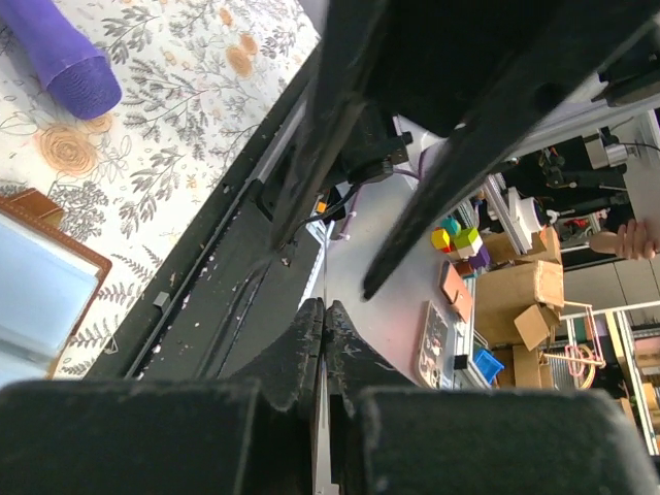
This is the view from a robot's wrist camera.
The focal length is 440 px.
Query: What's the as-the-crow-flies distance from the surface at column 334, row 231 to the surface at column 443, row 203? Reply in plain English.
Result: The Euclidean distance from the surface at column 334, row 231 to the surface at column 443, row 203 measures 0.459 m.
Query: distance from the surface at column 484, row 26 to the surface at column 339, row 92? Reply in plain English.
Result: The real-world distance between the surface at column 484, row 26 and the surface at column 339, row 92 is approximately 0.051 m.
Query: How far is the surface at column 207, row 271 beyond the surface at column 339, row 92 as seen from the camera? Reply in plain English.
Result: From the camera, the surface at column 207, row 271 is more distant than the surface at column 339, row 92 by 0.277 m.
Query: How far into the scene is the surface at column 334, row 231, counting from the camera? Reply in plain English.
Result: The distance from the camera to the surface at column 334, row 231 is 0.589 m.
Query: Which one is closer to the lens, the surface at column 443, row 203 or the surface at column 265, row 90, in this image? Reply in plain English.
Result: Between the surface at column 443, row 203 and the surface at column 265, row 90, the one that comes first in depth is the surface at column 443, row 203.
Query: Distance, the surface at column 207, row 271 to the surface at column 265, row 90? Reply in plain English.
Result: Between the surface at column 207, row 271 and the surface at column 265, row 90, the distance is 0.265 m.
